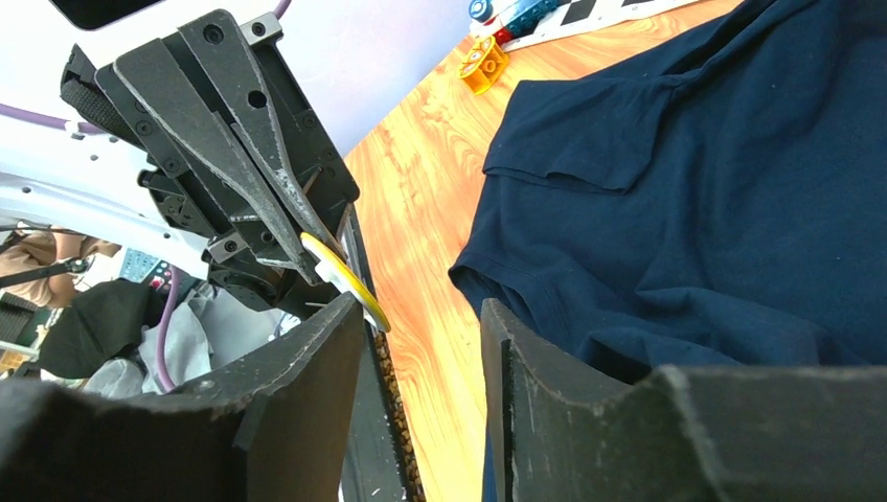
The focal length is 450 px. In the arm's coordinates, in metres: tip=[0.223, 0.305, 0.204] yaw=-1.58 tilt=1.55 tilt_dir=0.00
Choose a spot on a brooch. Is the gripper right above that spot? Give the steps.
Brooch: at (341, 276)
Where the gripper would land: (622, 434)
Gap right in the image ≈ -0.022 m
Gap up in the image ≈ 0.010 m
Image right, in the arm's axes = (cos(yaw), sin(yaw)) = (cos(-1.58), sin(-1.58)) = (-0.009, -1.000)
Image up, in the arm's axes = (-sin(yaw), cos(yaw)) = (1.000, -0.009)
Move = gap right × image right + gap up × image up = -0.022 × (-0.009, -1.000) + 0.010 × (1.000, -0.009) = (0.010, 0.022) m
Target = tip + move = (0.223, 0.305) + (0.010, 0.022) = (0.233, 0.327) m
Distance to move = √(0.010² + 0.022²) = 0.024 m
Lined up (within 0.02 m)? 0.024 ≥ 0.02, so no
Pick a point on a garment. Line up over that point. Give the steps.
Garment: at (711, 209)
Where the gripper would land: (622, 434)
Gap right in the image ≈ 0.093 m
Gap up in the image ≈ 0.122 m
Image right, in the arm's axes = (cos(yaw), sin(yaw)) = (cos(-1.58), sin(-1.58)) = (-0.009, -1.000)
Image up, in the arm's axes = (-sin(yaw), cos(yaw)) = (1.000, -0.009)
Move = gap right × image right + gap up × image up = 0.093 × (-0.009, -1.000) + 0.122 × (1.000, -0.009) = (0.121, -0.094) m
Target = tip + move = (0.223, 0.305) + (0.121, -0.094) = (0.344, 0.211) m
Distance to move = √(0.121² + (-0.094)²) = 0.153 m
Lined up before moving (within 0.02 m)? 0.153 ≥ 0.02, so no
